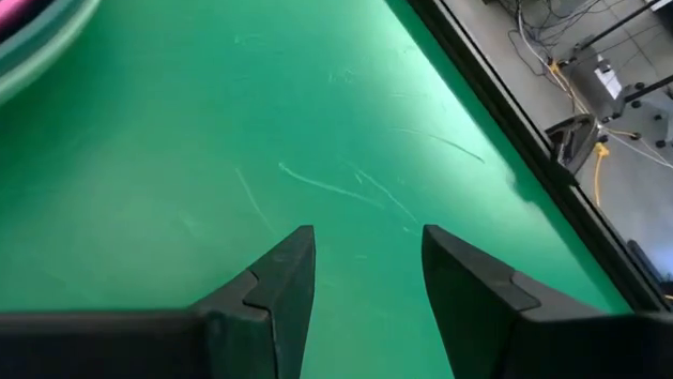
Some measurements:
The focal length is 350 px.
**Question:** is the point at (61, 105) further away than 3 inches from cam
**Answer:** Yes.

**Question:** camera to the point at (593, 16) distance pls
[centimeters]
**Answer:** 295.5 centimeters.

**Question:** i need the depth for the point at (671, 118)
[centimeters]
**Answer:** 293.2 centimeters.

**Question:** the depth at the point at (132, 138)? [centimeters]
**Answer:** 13.7 centimeters.

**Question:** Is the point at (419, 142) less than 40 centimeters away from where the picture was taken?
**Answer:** Yes.

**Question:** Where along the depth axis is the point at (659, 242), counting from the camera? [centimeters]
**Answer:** 225.8 centimeters.

